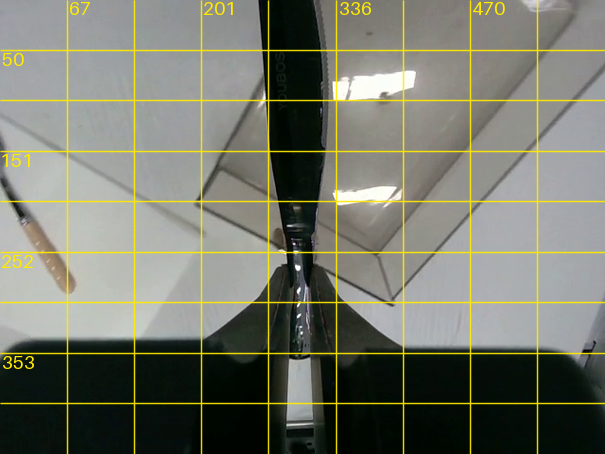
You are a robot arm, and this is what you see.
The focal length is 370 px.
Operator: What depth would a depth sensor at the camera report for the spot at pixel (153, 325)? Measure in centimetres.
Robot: The depth is 36.7 cm.
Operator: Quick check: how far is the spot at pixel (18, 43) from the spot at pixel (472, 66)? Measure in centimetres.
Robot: Looks like 31.0 cm.
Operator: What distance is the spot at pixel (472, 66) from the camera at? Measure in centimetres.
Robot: It's 25.5 cm away.
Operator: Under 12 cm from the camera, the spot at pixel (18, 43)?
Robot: Nope
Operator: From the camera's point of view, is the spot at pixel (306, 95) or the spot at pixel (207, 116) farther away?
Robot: The spot at pixel (207, 116) is further away.
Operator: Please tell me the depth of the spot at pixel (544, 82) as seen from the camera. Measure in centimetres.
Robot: Its depth is about 26.1 cm.
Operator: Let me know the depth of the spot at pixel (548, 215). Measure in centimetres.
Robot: Estimated at 31.3 cm.
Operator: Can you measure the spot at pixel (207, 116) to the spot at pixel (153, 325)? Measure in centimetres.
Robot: approx 21.7 cm
